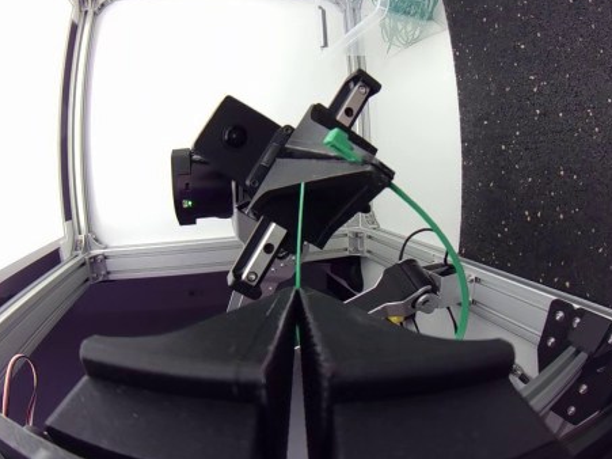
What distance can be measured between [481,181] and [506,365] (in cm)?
49.5

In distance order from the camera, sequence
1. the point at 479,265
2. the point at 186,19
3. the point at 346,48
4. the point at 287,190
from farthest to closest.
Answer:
the point at 186,19, the point at 346,48, the point at 479,265, the point at 287,190

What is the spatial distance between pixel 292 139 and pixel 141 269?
672mm

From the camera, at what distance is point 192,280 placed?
256.9cm

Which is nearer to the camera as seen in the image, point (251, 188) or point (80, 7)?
point (251, 188)

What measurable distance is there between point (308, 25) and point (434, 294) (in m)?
0.753

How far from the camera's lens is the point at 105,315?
1.922 m

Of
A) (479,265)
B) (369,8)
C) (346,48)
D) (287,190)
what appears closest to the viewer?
(287,190)

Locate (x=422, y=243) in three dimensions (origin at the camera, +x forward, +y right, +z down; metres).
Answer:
(0.623, 0.247, 0.032)

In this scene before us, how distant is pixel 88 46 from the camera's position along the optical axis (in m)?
0.546

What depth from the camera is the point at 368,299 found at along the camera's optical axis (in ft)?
1.603

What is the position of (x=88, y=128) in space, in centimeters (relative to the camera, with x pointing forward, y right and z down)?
(60.8, -54.9, -24.8)

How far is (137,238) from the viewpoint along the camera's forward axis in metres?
0.701

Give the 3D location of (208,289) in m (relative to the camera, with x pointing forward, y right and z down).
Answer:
(2.621, -0.865, 0.545)

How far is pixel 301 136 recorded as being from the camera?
0.517 ft

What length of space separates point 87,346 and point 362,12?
942 millimetres

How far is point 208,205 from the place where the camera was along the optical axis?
252 mm

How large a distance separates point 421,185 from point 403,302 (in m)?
0.282

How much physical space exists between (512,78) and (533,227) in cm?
22.2

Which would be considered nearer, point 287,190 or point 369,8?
point 287,190

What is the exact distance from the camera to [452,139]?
50.9 cm

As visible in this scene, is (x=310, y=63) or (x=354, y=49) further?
(x=310, y=63)

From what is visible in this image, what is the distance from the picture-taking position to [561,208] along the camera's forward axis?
1.000 ft
